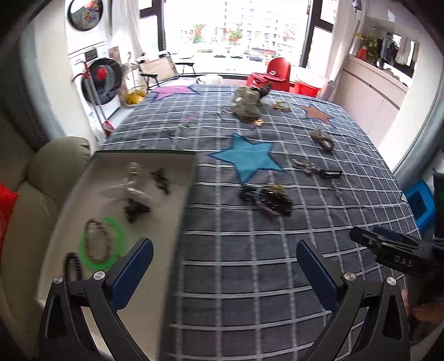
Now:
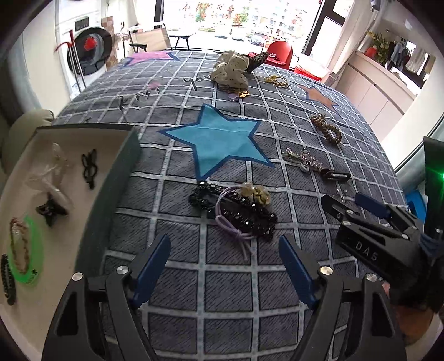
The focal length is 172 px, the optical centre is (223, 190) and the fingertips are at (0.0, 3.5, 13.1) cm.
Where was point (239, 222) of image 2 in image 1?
[271, 205]
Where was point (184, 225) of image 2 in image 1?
[238, 210]
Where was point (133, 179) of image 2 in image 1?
[197, 186]
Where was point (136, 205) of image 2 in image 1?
[204, 201]
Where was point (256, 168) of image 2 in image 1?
[275, 174]
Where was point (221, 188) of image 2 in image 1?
[256, 188]
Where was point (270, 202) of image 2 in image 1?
[287, 194]
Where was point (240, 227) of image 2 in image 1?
[271, 208]
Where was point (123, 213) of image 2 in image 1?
[196, 207]
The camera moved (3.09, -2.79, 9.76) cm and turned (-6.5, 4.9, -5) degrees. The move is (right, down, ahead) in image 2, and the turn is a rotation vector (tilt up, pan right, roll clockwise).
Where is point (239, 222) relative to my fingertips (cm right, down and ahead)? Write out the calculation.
Match in image 1: (271, 205)
Lens distortion: small
With the camera's turn undone = (271, 205) rotated by (6.5, -4.9, 5) degrees = (255, 189)
Shift in y = 189 - 222 = -33 px
Pixels from centre = 189 - 190 = -1 px
Depth = (focal length · move down - pixels from centre · move ahead) / shift = (172 · (-2.79) - (-1) · 9.76) / (-33) = (-479.88 - (-9.76)) / (-33) = -470.12 / (-33) = 14.2 cm
Right of the camera = (x - centre x) · depth / focal length = (239 - 223) · 14.2 / 172 = 1.3 cm
Down from the camera = (y - centre y) · depth / focal length = (222 - 190) · 14.2 / 172 = 2.6 cm
Offset = (right, down, depth) - fingertips = (1.3, 2.6, 14.2) - (0.0, 3.5, 13.1) = (1.3, -0.9, 1.1) cm
Between the fingers? maybe
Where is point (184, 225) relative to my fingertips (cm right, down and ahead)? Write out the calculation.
Match in image 1: (238, 210)
Lens distortion: small
With the camera's turn undone = (238, 210) rotated by (6.5, -4.9, 5) degrees = (222, 191)
Shift in x = 222 - 184 = 38 px
Pixels from centre = 222 - 223 = -1 px
Depth = (focal length · move right - pixels from centre · move ahead) / shift = (172 · 3.09 - (-1) · 9.76) / 38 = (531.48 - (-9.76)) / 38 = 541.24 / 38 = 14.2 cm
Right of the camera ≈ -3.4 cm
Down from the camera ≈ 3.0 cm
Offset = (right, down, depth) - fingertips = (-3.4, 3.0, 14.2) - (0.0, 3.5, 13.1) = (-3.4, -0.5, 1.1) cm
Between the fingers? maybe
